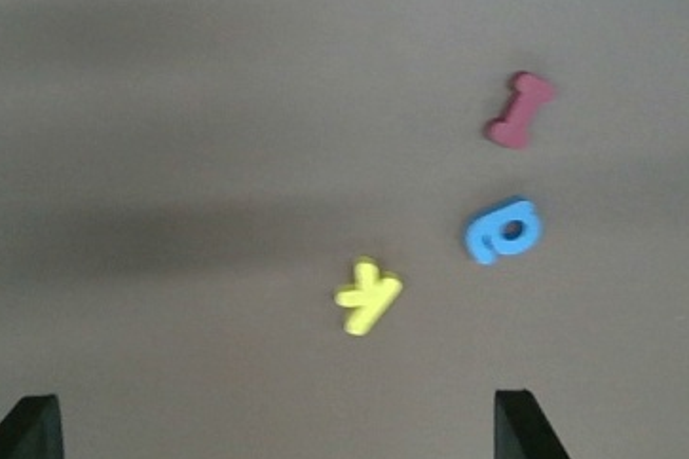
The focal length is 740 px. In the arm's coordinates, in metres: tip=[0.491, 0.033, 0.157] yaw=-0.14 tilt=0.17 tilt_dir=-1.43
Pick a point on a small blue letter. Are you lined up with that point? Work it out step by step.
Small blue letter: at (502, 232)
Going straight down, the gripper lands at: (281, 170)
Error right in the image ≈ 0.097 m
Error up in the image ≈ -0.032 m
Image right, in the arm's axes = (cos(yaw), sin(yaw)) = (cos(-0.14), sin(-0.14)) = (0.990, -0.140)
Image up, in the arm's axes = (-sin(yaw), cos(yaw)) = (0.140, 0.990)
Move = error right × image right + error up × image up = 0.097 × (0.990, -0.140) + (-0.032) × (0.140, 0.990) = (0.092, -0.045) m
New position = tip + move = (0.491, 0.033) + (0.092, -0.045) = (0.583, -0.012) m
Distance to move = √(0.092² + (-0.045)²) = 0.102 m
Lined up (within 0.02 m)? 0.102 ≥ 0.02, so no
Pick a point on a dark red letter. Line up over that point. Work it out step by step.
Dark red letter: at (521, 109)
Going straight down, the gripper lands at: (281, 170)
Error right in the image ≈ 0.102 m
Error up in the image ≈ 0.027 m
Image right, in the arm's axes = (cos(yaw), sin(yaw)) = (cos(-0.14), sin(-0.14)) = (0.990, -0.140)
Image up, in the arm's axes = (-sin(yaw), cos(yaw)) = (0.140, 0.990)
Move = error right × image right + error up × image up = 0.102 × (0.990, -0.140) + 0.027 × (0.140, 0.990) = (0.105, 0.012) m
New position = tip + move = (0.491, 0.033) + (0.105, 0.012) = (0.596, 0.045) m
Distance to move = √(0.105² + 0.012²) = 0.106 m
Lined up before the move (within 0.02 m)? 0.106 ≥ 0.02, so no
